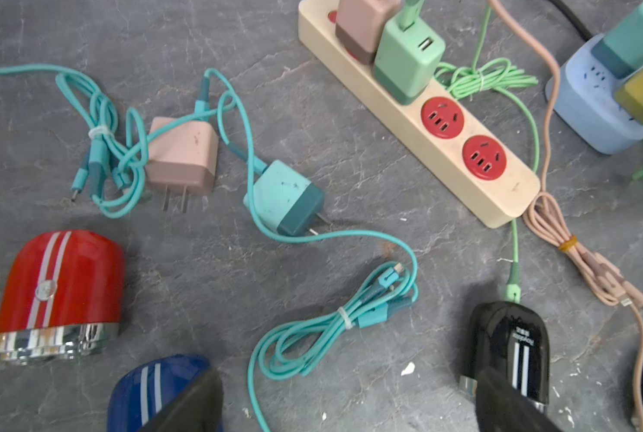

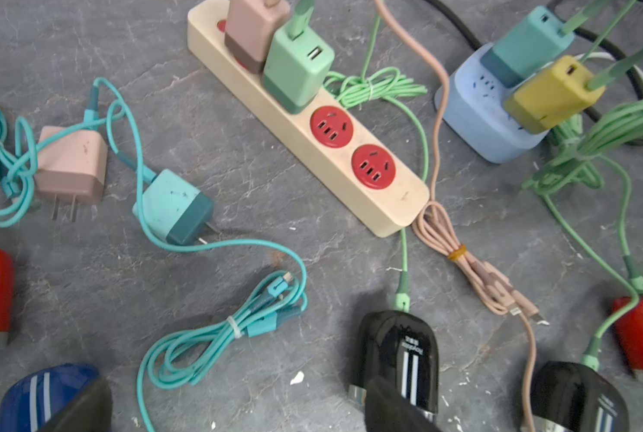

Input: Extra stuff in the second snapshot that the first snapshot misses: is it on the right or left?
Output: right
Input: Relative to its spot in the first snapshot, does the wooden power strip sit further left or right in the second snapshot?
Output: left
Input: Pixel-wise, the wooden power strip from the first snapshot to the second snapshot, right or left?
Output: left
